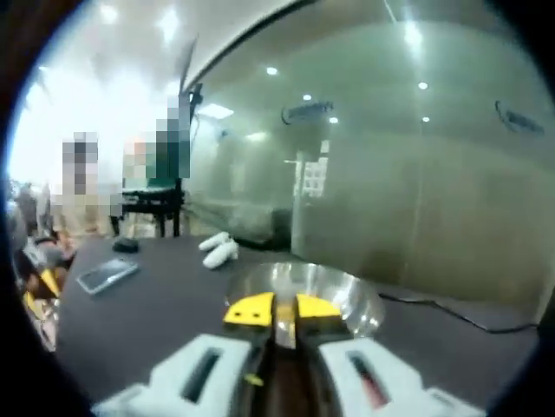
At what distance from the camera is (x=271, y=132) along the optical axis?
741 millimetres

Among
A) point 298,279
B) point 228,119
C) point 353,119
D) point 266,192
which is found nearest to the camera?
point 298,279

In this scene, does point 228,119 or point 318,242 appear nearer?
point 318,242

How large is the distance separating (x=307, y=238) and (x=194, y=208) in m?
1.049

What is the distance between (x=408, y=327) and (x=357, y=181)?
0.411m

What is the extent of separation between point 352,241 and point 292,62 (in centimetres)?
81.9

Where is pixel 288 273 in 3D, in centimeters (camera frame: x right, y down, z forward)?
(0.5, 10.4, 29.1)

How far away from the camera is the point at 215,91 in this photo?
3.836ft

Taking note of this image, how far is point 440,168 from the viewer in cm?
33.4

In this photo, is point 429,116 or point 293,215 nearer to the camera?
point 429,116

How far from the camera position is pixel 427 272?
0.359 metres

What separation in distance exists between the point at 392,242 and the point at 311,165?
1.198 ft

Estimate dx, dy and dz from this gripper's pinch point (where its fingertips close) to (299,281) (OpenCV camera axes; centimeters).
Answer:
(1.2, 6.2, 15.7)

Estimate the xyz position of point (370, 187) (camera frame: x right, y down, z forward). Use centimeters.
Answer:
(24.3, -6.7, 48.0)

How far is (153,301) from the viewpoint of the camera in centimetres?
23.5

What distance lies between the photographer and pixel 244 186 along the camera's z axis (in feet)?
2.897

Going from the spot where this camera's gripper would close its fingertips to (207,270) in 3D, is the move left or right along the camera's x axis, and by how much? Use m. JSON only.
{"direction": "left", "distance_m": 0.207}

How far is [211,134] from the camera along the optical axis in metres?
1.157

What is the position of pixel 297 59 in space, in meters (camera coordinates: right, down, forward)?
(0.056, -0.693, 0.627)

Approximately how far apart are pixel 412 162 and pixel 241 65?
121.8 cm

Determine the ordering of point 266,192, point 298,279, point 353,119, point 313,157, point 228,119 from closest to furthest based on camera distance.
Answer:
point 298,279 < point 353,119 < point 313,157 < point 266,192 < point 228,119

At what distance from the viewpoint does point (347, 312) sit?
0.709 ft

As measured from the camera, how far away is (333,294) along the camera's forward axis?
0.263 metres

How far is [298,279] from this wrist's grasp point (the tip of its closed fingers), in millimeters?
171

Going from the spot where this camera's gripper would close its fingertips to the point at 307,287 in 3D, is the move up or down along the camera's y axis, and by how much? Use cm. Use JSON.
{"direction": "down", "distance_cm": 7.0}

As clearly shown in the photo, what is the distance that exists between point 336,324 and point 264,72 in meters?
1.074

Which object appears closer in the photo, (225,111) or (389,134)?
(389,134)
